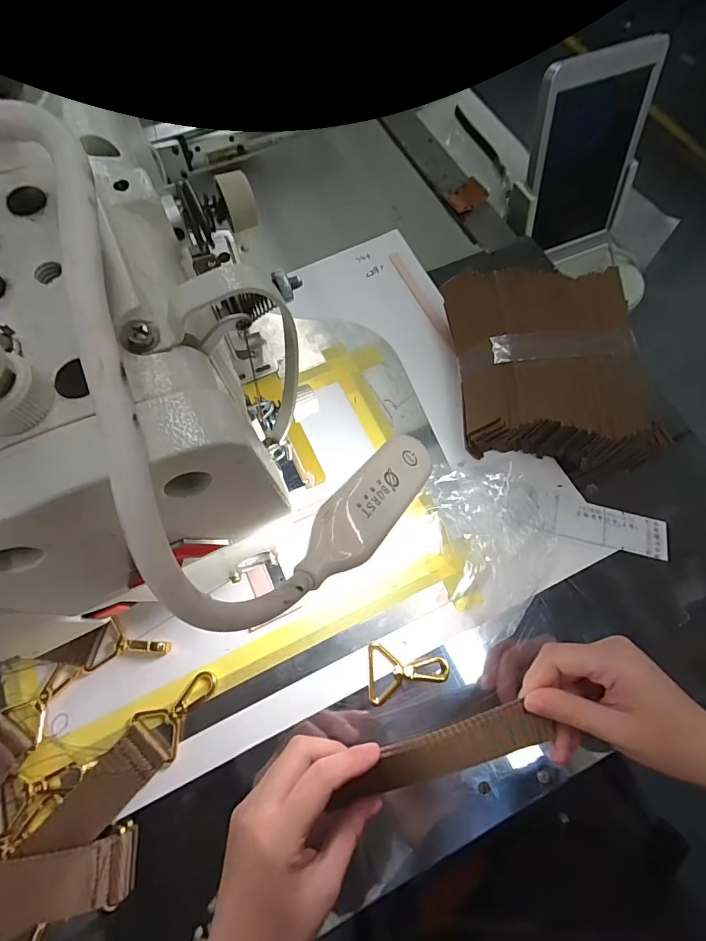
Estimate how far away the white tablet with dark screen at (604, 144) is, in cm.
52.0
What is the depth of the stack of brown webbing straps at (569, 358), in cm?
37.9
